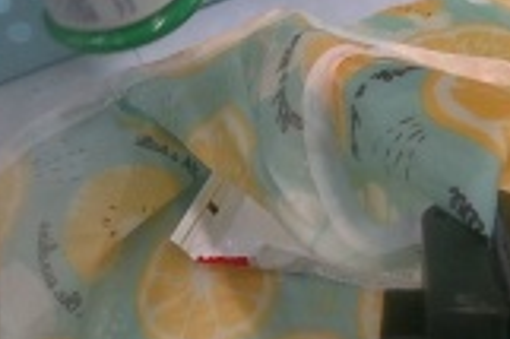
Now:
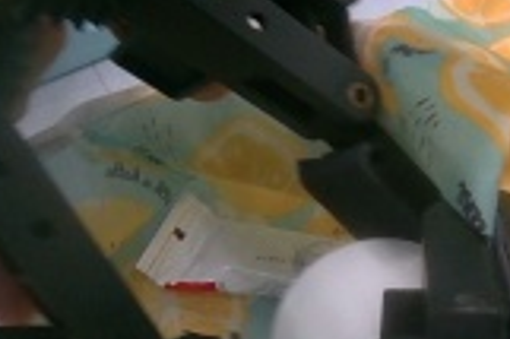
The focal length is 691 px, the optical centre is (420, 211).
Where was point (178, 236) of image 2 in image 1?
[212, 210]
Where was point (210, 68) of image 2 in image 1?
moved
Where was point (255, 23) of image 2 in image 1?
moved
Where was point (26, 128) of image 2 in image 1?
[61, 97]
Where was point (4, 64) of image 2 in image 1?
moved
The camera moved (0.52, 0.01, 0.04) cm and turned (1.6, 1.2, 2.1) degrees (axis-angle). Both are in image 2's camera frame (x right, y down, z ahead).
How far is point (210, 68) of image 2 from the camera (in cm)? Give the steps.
Same point in image 1: it moved, so can't triangulate
Depth ≈ 13.0 cm
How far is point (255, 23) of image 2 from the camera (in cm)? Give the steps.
Same point in image 1: it moved, so can't triangulate
Depth ≈ 12.3 cm
